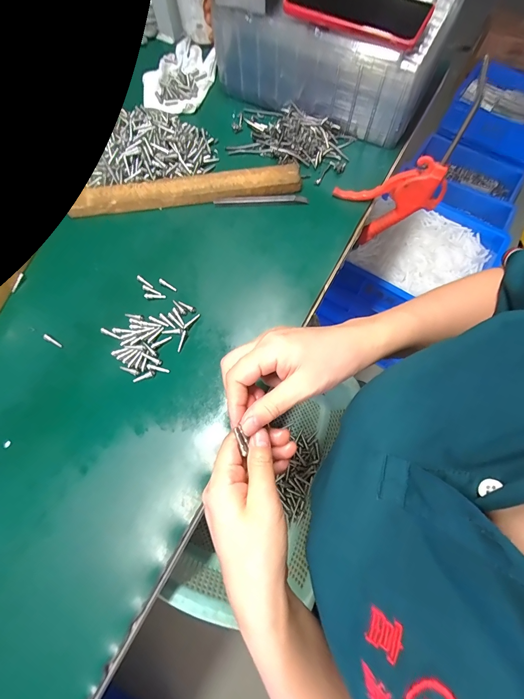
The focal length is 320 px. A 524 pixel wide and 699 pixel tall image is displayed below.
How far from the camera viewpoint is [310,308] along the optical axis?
0.373 metres

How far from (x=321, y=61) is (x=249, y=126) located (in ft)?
0.396

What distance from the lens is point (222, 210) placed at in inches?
16.21

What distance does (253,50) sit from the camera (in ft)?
1.325

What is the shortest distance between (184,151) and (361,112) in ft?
0.769

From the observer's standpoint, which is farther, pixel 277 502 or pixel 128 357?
pixel 128 357

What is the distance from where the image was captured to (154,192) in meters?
0.411

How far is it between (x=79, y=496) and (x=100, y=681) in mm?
145

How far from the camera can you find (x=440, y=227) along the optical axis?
80.5cm

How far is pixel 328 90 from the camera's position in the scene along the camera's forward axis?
41.6cm

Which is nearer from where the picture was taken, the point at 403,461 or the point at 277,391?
the point at 403,461

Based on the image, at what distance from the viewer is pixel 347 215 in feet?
1.364

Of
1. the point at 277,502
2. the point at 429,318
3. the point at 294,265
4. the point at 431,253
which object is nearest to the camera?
the point at 277,502

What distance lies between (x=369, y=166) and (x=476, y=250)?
1.691ft

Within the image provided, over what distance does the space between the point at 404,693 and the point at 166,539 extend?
21.4 centimetres

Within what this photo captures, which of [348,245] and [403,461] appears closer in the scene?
[403,461]

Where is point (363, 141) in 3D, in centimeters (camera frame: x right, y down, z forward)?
(14.1, -28.9, 44.8)

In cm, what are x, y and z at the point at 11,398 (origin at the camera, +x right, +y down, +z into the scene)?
(-26.9, 5.3, 34.6)

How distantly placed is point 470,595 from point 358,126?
0.503 m

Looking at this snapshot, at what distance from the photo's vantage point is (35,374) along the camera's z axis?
0.356m

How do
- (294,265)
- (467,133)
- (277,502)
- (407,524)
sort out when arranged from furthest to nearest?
(467,133), (294,265), (277,502), (407,524)

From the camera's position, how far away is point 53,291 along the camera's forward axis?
1.261 feet

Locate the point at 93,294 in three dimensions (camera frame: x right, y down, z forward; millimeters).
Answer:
(-201, -65, 384)
